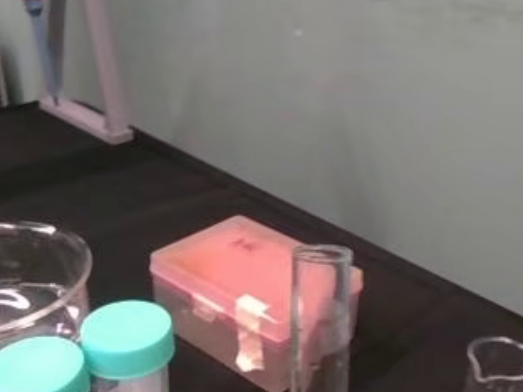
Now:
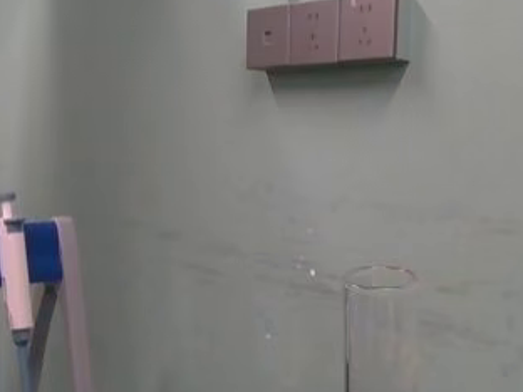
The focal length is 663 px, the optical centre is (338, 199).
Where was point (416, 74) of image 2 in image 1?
out of view
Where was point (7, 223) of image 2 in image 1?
out of view
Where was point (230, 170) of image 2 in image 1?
out of view
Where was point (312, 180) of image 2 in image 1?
out of view
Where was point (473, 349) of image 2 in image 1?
out of view
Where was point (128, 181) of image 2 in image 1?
out of view
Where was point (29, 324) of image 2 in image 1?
out of view
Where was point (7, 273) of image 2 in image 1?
out of view
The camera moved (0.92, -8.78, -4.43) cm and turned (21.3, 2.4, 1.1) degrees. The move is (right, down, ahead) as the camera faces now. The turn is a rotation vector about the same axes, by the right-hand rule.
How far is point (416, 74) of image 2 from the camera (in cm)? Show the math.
Same point in image 1: out of view, so can't triangulate
Depth by eye: about 83.7 cm
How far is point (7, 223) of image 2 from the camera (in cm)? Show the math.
Same point in image 1: out of view, so can't triangulate
Depth by eye: about 70.6 cm
